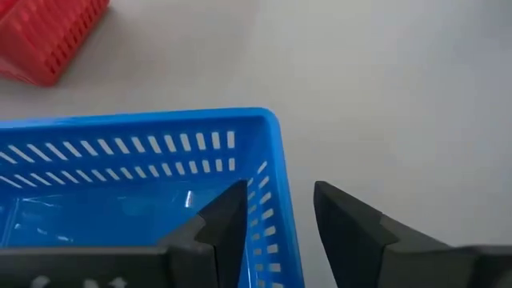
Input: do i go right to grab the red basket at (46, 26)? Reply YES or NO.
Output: NO
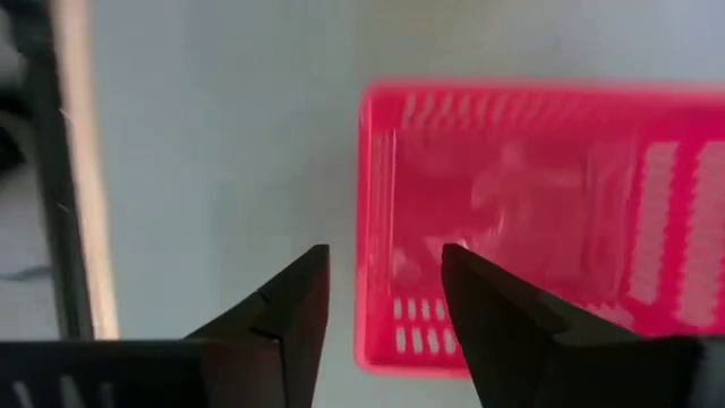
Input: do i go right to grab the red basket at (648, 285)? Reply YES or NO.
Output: YES
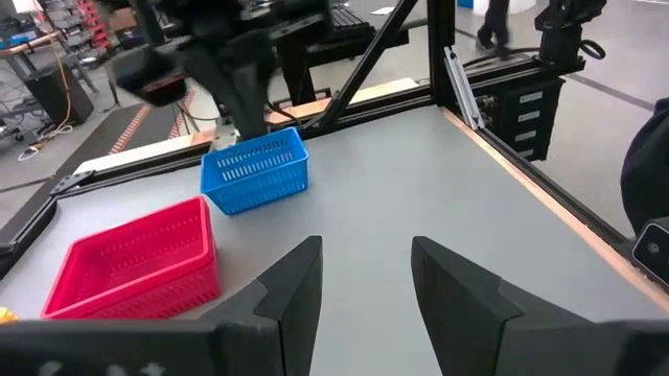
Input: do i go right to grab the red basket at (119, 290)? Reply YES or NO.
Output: NO
